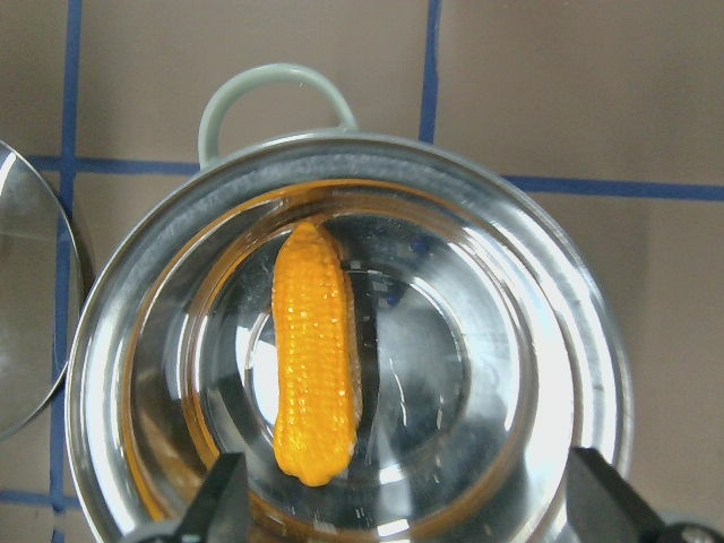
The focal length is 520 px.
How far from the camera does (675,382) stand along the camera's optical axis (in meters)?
0.335

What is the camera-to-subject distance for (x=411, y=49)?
339 mm

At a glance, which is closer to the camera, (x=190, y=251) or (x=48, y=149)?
(x=190, y=251)

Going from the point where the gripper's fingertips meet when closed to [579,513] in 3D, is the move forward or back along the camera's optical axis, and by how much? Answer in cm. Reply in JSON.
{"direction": "back", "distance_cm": 2.3}

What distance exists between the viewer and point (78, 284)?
0.359m

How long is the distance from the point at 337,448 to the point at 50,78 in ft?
1.024

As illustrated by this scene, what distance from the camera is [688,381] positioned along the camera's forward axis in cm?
33.4

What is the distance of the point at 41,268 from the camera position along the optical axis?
36.0 cm

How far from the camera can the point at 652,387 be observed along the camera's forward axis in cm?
33.6

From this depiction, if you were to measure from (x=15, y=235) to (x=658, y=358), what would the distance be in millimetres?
439

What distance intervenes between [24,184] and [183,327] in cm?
19.0

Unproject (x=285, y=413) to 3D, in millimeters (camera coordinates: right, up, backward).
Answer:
(-43, -75, -271)

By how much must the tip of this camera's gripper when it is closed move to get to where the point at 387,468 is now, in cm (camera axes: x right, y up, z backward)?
(0.0, -5.8, -14.7)

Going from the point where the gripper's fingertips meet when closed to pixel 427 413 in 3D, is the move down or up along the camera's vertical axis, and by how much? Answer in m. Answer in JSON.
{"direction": "down", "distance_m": 0.026}

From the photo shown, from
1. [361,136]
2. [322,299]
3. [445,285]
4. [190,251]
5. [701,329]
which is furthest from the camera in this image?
[701,329]

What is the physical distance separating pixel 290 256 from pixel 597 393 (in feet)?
0.520

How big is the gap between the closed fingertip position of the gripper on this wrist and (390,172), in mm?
120

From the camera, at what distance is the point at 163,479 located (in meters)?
0.250

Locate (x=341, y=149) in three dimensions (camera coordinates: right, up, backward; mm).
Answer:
(-12, 50, -221)

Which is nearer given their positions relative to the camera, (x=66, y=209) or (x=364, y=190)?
(x=364, y=190)

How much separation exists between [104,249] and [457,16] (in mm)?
282

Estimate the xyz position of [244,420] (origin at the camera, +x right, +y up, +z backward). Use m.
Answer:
(-0.073, -0.090, -0.309)

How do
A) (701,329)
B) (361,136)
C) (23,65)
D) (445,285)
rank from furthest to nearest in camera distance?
(23,65)
(701,329)
(445,285)
(361,136)

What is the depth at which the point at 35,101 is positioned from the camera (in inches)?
14.03

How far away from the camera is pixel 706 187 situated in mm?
329

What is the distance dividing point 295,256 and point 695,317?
25.6 centimetres
